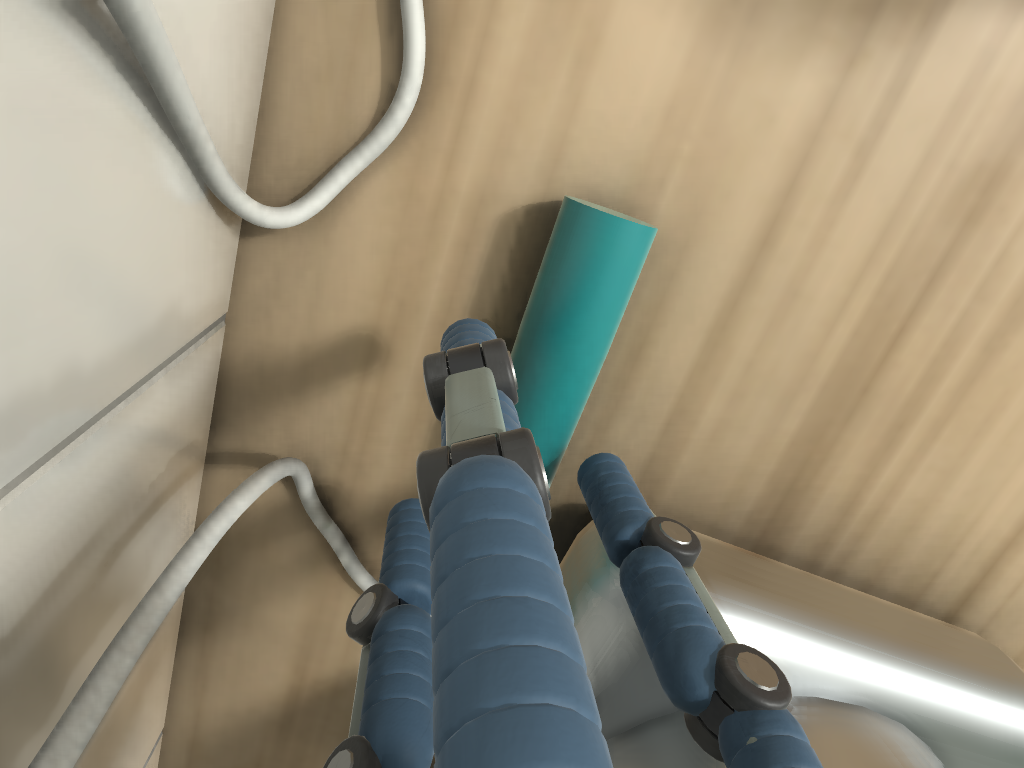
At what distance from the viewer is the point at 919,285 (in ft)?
0.682

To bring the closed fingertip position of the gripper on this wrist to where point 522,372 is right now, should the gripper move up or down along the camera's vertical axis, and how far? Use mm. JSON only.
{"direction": "up", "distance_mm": 28}

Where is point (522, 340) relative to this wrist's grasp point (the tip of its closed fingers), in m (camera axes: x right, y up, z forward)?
(0.007, 0.038, 0.012)

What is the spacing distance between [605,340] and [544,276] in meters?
0.026

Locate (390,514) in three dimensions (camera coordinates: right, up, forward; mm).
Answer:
(-37, -40, 187)

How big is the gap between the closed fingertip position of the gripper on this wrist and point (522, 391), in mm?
27

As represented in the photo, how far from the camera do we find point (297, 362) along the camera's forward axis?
208 mm

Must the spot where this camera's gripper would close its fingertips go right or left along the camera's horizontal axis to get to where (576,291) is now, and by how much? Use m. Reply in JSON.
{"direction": "right", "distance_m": 0.022}

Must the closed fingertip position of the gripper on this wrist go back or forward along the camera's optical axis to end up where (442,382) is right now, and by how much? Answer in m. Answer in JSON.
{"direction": "back", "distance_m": 0.049}

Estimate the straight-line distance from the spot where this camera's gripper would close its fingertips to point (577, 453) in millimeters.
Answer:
60

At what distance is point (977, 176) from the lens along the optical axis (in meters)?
0.194

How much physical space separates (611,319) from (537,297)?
2.3 centimetres

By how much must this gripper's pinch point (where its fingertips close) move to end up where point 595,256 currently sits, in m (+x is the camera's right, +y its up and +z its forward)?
(0.027, 0.060, -0.005)

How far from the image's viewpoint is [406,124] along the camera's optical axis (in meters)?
0.180

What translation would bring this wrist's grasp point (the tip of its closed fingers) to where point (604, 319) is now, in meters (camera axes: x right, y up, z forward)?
(0.030, 0.044, 0.003)

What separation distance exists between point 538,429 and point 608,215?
0.067 metres

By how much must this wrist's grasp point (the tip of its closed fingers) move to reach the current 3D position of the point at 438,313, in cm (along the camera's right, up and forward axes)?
(-2.1, 4.8, 2.9)

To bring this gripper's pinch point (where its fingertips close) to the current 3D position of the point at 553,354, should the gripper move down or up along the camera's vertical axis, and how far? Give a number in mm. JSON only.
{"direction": "up", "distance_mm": 34}

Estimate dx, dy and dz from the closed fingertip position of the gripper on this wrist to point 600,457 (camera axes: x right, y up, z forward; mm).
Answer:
(31, 2, 13)

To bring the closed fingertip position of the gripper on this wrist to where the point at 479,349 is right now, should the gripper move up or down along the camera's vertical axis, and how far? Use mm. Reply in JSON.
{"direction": "up", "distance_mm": 32}
